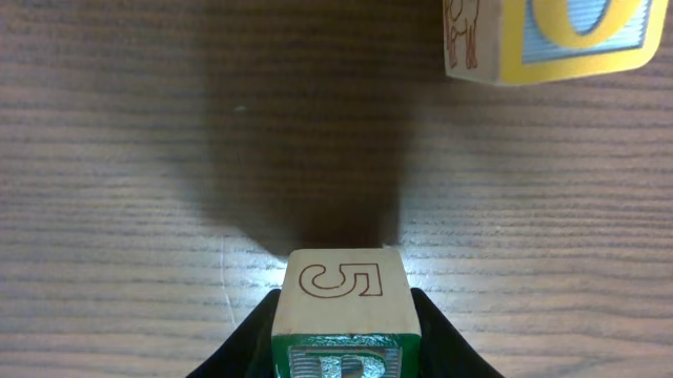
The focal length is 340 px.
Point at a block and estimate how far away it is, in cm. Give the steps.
Position in the image: (347, 327)
Edge pixels: (276, 313), (415, 313)
Span in the image = 415 - 276 = 139 px
Real span ~ 3.0 cm
Depth = focal length * real span / span in the image = 340 * 3.0 / 139 = 7.3 cm
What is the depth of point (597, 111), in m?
0.097
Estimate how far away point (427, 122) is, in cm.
9.5
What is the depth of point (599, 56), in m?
0.062
